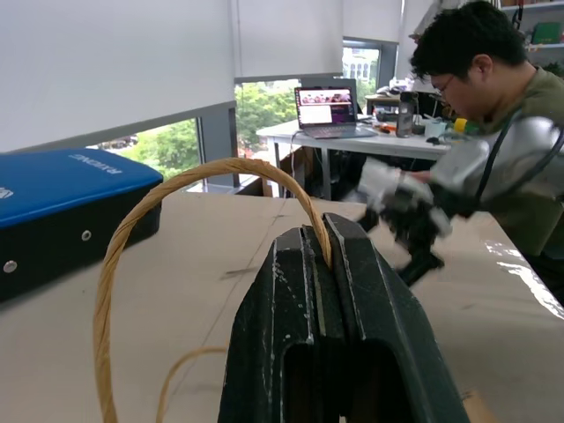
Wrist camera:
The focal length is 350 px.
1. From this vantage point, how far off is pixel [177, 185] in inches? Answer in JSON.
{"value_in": 3.5}
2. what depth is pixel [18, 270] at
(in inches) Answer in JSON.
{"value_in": 14.4}
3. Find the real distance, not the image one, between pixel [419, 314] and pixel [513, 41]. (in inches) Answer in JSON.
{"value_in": 36.7}
